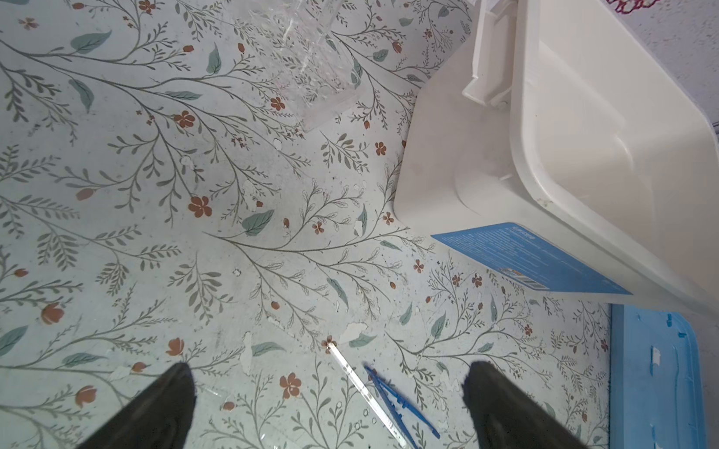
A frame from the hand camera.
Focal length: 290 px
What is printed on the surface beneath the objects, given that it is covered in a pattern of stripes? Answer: The surface is not striped; it is printed with leaves, flowers and branching stems.
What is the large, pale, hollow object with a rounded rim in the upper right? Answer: An open plastic container
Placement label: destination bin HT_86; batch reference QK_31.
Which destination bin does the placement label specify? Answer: The placement label specifies destination bin HT_86.
Which is farther away in this picture, the thin white stick @ (366, 394) or point (648, 419)? Answer: Farther: point (648, 419)
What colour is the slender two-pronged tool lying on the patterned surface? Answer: The slender two-pronged tool is blue.
